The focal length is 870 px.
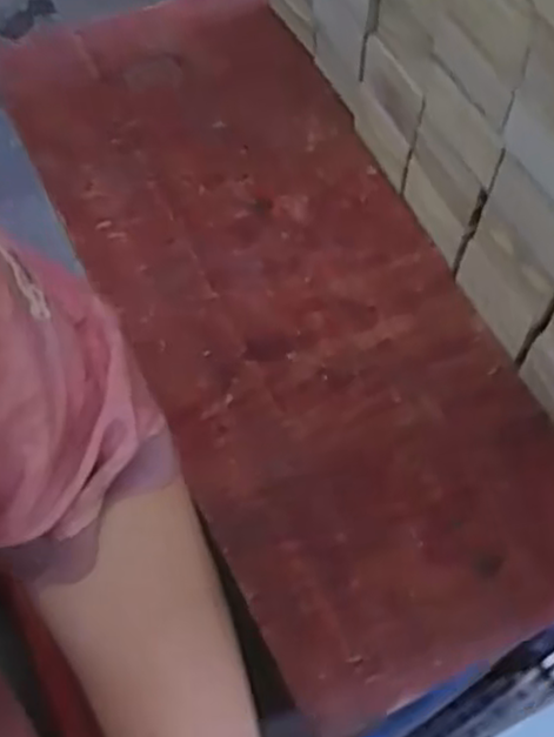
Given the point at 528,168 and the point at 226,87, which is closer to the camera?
the point at 528,168

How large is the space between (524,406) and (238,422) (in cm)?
25.6

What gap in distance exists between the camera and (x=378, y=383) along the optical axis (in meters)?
0.79

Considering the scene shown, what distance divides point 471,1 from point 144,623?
1.673 ft

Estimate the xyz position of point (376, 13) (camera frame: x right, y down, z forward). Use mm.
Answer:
(93, -332, 819)

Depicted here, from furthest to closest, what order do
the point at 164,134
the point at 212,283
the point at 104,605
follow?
the point at 164,134 → the point at 212,283 → the point at 104,605

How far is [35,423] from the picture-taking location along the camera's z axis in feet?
0.96

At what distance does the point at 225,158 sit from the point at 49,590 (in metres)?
0.63

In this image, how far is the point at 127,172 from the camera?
3.037ft

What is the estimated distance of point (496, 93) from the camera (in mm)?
666

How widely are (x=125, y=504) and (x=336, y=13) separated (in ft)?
2.27

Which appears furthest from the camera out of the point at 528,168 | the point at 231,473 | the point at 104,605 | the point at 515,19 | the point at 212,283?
the point at 212,283

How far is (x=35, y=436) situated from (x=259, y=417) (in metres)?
0.48

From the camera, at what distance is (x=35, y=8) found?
5.415ft

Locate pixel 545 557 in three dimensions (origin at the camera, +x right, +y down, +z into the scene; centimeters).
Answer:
(22.0, 15.6, 71.2)

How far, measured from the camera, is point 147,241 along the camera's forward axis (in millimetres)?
855

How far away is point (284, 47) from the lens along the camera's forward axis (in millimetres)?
1007

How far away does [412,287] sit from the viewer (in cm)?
87.5

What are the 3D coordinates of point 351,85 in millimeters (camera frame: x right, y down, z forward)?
(76, -291, 899)

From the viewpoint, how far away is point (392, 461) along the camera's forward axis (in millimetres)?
763

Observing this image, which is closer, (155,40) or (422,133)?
(422,133)

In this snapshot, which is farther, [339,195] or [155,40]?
[155,40]

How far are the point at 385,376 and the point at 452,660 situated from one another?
0.826 ft
